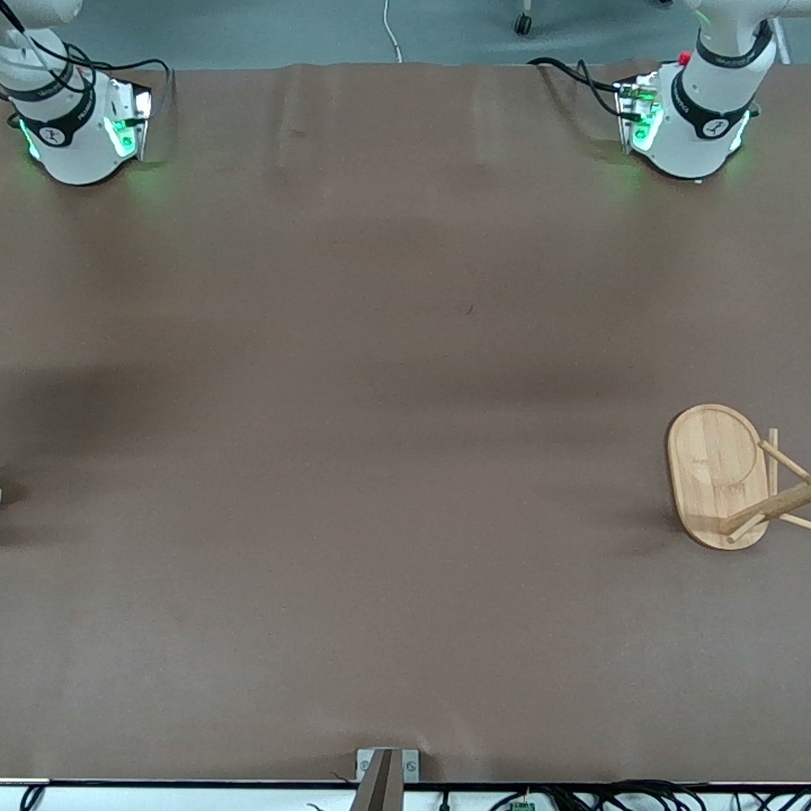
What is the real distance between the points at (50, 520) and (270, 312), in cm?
46.4
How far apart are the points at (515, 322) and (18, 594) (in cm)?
85.4
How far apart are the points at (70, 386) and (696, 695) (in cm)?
103.0
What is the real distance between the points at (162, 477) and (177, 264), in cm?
37.2
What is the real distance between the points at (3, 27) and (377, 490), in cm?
85.6
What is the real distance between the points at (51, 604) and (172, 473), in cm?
24.7
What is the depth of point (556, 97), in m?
1.346
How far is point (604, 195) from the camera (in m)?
1.277
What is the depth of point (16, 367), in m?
1.184
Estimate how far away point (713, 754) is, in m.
0.964
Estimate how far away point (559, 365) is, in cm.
116.3
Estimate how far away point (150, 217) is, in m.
1.282
